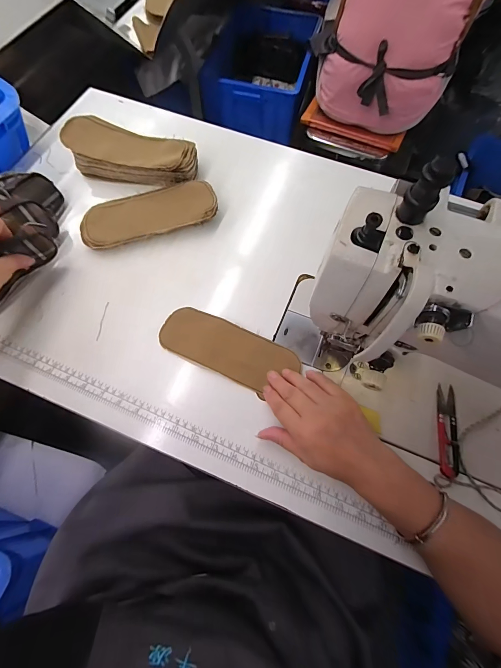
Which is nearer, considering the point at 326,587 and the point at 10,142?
the point at 326,587

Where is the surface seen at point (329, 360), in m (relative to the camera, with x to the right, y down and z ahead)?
(0.102, 0.035, 0.401)

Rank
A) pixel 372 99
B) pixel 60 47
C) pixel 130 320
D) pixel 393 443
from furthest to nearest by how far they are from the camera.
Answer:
pixel 60 47
pixel 372 99
pixel 130 320
pixel 393 443

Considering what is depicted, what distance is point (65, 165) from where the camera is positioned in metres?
0.522

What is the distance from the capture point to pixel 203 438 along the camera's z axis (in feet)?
1.199

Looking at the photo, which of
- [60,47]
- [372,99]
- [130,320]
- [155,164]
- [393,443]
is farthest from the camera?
[60,47]

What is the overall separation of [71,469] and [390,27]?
1264mm

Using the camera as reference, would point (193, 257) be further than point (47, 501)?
No

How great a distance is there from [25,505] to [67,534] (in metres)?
0.328

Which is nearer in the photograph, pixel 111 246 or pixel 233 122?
pixel 111 246

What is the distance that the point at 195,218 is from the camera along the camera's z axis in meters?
0.457

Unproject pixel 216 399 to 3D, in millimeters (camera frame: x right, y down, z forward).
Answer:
(-41, 81, 380)

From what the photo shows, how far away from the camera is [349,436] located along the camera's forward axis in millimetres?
304

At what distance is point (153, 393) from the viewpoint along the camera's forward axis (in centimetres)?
38.5

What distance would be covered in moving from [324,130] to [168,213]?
0.811 m

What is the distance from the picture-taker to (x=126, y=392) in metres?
0.385

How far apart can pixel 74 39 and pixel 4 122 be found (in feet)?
4.159

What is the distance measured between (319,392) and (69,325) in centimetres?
33.9

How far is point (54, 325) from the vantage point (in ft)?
1.364

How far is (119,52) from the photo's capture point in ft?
4.493

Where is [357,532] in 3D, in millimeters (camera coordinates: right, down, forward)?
(115, 212, 330)

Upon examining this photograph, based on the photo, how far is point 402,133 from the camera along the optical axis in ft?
3.064

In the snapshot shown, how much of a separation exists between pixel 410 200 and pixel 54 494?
80.9 centimetres
